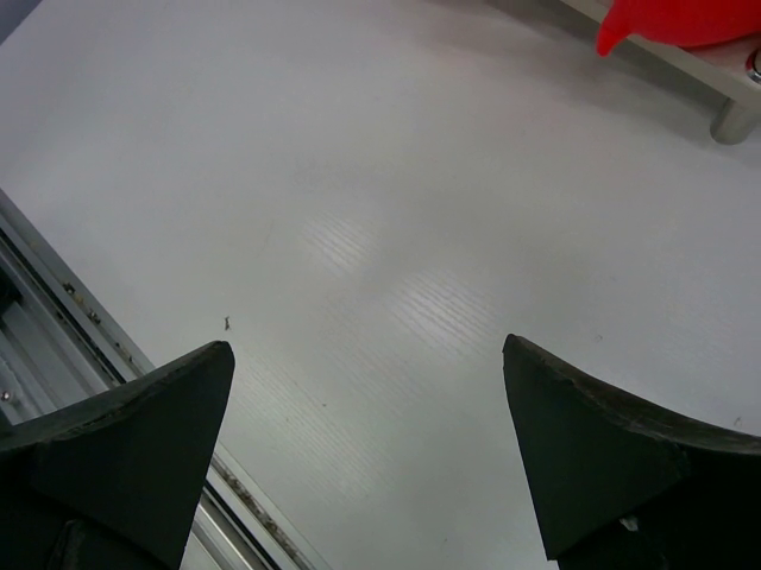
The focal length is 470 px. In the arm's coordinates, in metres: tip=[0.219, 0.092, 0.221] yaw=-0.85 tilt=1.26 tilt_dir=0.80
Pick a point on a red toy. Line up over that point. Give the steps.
Red toy: at (678, 23)
Where the gripper would land: (448, 417)
Gap right in the picture ~ 0.163 m
Gap up in the picture ~ 0.212 m
Picture right, in the arm's axes = (cos(yaw), sin(yaw)) = (cos(-0.85), sin(-0.85)) = (0.660, -0.751)
Picture up, in the arm's axes = (-sin(yaw), cos(yaw)) = (0.751, 0.660)
Move = gap right * picture right + gap up * picture up = 0.163 * (0.660, -0.751) + 0.212 * (0.751, 0.660) = (0.267, 0.018) m
New position = tip + move = (0.219, 0.092) + (0.267, 0.018) = (0.486, 0.110) m
Distance to move = sqrt(0.267**2 + 0.018**2) = 0.268 m
Lined up to begin with (within 0.02 m)? 0.268 >= 0.02, so no
